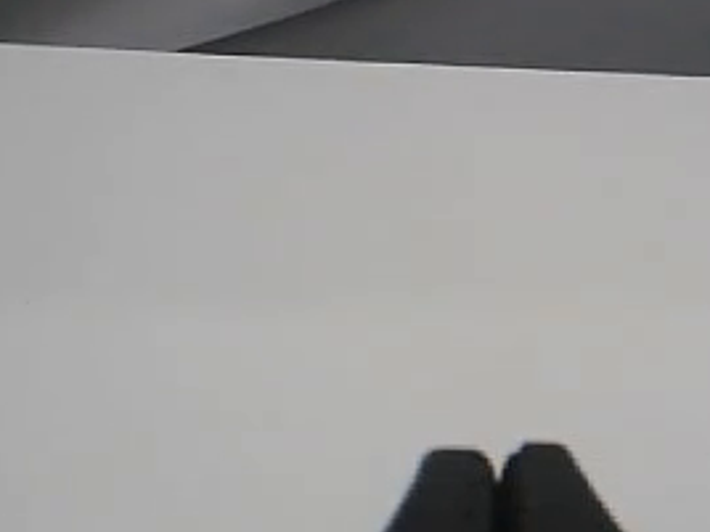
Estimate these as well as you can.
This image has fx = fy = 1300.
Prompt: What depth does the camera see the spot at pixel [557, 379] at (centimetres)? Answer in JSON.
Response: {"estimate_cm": 47.4}

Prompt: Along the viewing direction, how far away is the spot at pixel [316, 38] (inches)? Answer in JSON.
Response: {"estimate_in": 39.2}

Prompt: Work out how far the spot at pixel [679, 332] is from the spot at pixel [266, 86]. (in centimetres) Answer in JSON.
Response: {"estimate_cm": 28.1}

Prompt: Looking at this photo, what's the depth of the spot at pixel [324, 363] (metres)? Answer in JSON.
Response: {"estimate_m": 0.479}

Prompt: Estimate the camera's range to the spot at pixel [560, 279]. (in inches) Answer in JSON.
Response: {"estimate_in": 21.0}

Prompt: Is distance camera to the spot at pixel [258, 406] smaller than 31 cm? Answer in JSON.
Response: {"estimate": false}

